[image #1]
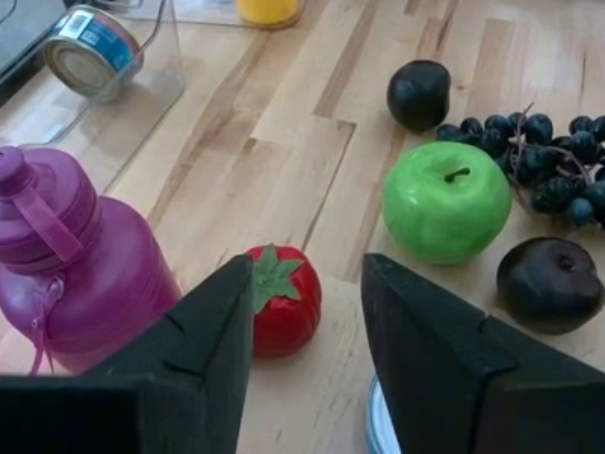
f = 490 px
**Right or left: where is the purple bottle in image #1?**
left

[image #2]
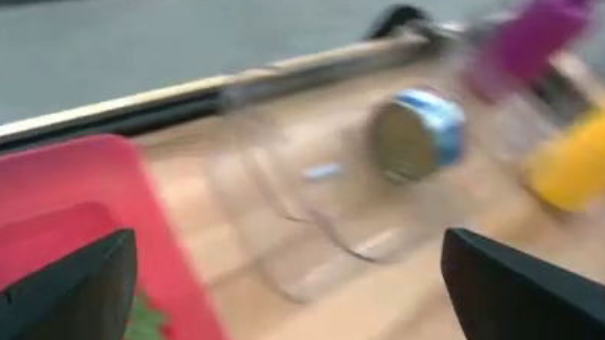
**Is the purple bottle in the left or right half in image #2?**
right

